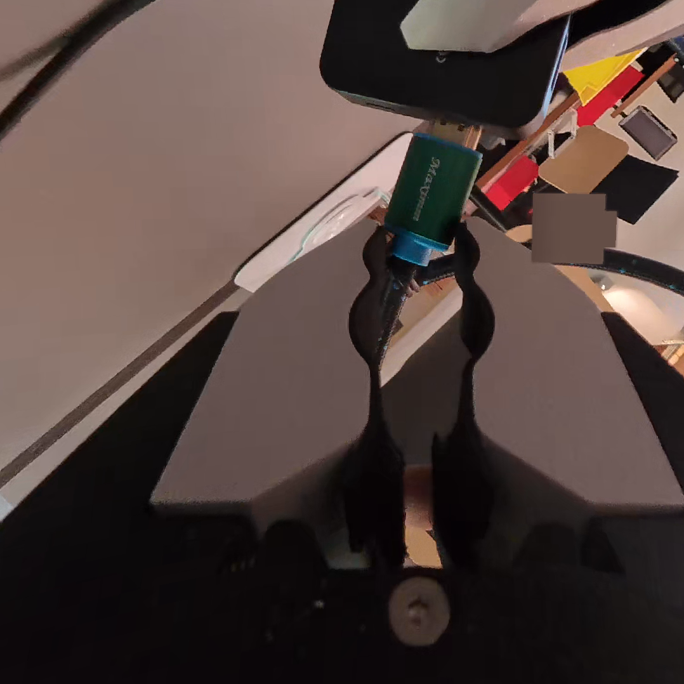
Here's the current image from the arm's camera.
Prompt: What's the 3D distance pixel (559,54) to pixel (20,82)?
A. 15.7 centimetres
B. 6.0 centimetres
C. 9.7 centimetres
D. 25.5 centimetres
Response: A.

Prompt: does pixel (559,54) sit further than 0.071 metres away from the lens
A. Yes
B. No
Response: A.

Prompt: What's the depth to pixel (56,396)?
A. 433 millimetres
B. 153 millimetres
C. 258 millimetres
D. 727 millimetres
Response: A.

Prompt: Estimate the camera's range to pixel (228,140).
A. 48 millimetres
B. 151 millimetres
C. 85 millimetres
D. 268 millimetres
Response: D.

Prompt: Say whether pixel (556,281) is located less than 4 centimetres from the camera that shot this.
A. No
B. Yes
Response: A.

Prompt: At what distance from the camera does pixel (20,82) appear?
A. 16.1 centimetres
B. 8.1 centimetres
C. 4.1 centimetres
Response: A.

